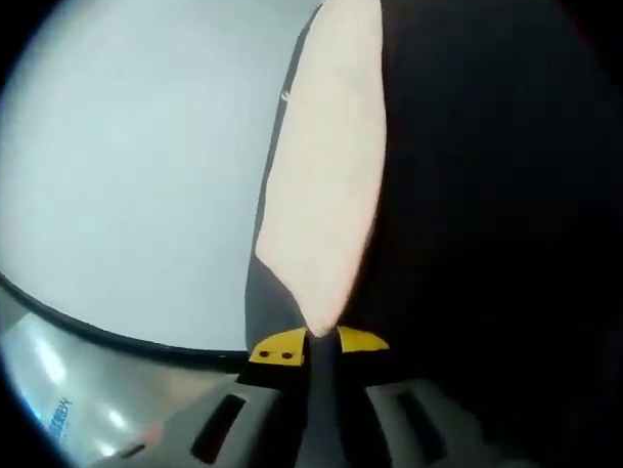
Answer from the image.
Depth estimate for the point at (144, 299), please. Give it in centimetres. Answer in JSON. -> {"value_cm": 51.8}
Does the point at (188, 81) fall at a range of less than 20 centimeters from the camera? Answer in JSON. -> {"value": false}
Along the viewing direction, how far away is the point at (476, 189) in centimetres? Answer in JSON. -> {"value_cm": 7.1}
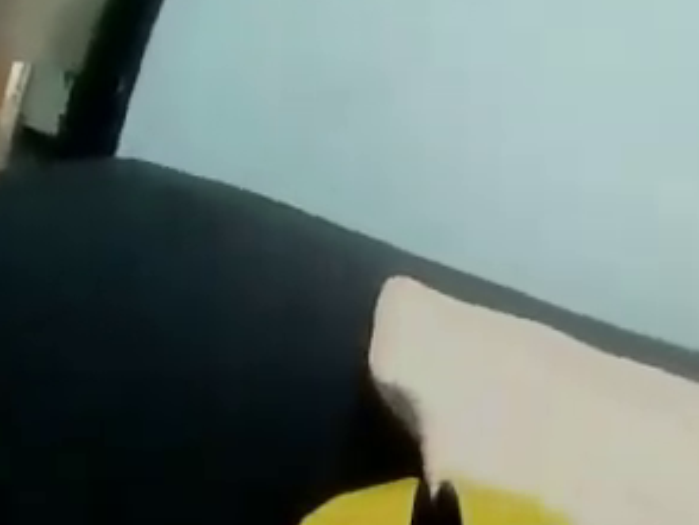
Depth estimate for the point at (286, 22), please. Give it in centimetres. Answer in JSON. -> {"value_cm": 55.0}
Does the point at (607, 148) fall at a range of less than 20 centimeters from the camera? Answer in JSON. -> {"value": false}
Along the viewing direction, how far away is the point at (683, 157) in centimetres? Answer in JSON. -> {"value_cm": 53.1}
